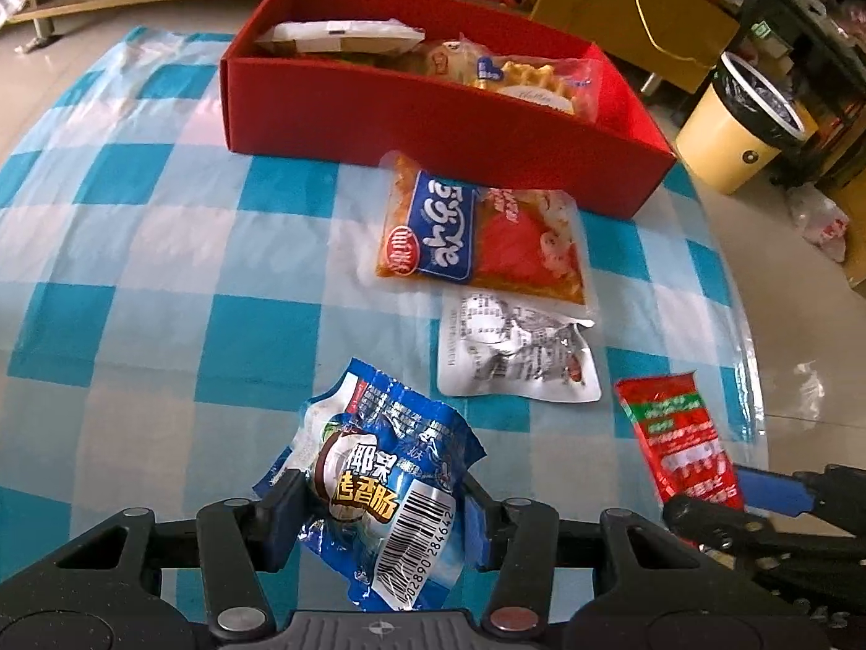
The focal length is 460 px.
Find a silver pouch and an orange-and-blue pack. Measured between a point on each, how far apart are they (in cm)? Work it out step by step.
Silver pouch: at (515, 354), depth ≈ 22.7 cm
Orange-and-blue pack: at (481, 239), depth ≈ 22.9 cm
Gap across the image ≈ 6.2 cm
Depth gap = 22.9 - 22.7 = 0.2 cm
Total distance = √(gap across the image² + depth gap²) = √(6.2² + 0.2²) = 6.2 cm
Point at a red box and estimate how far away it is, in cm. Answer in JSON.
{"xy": [432, 125], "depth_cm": 23.4}
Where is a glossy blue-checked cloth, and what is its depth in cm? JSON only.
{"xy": [133, 304], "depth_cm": 20.9}
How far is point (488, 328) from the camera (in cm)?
22.9
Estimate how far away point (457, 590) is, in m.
0.191
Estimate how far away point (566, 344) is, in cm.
23.3
